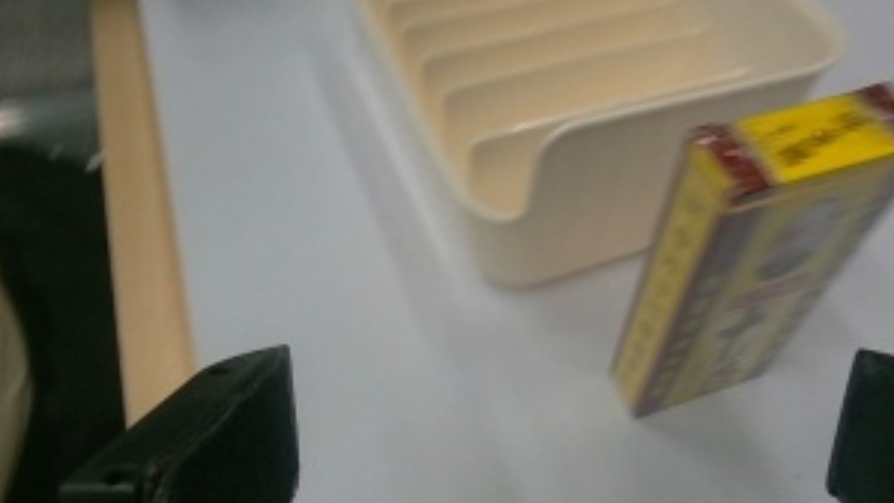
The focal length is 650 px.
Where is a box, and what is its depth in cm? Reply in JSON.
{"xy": [763, 244], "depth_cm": 17.0}
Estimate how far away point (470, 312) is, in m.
0.278
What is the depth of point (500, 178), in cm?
25.0
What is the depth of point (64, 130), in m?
0.394
